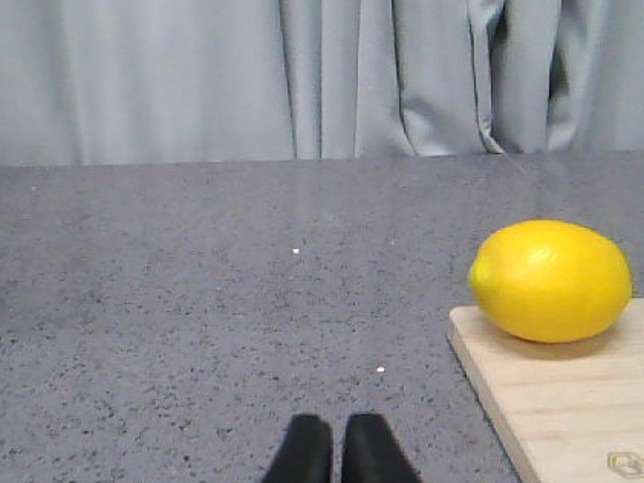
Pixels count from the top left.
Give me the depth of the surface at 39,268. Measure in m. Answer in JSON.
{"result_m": 0.515}
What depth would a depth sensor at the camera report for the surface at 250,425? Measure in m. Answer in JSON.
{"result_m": 0.366}
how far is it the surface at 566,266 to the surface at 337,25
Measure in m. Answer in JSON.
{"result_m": 0.381}
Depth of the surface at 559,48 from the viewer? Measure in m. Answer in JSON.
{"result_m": 0.719}
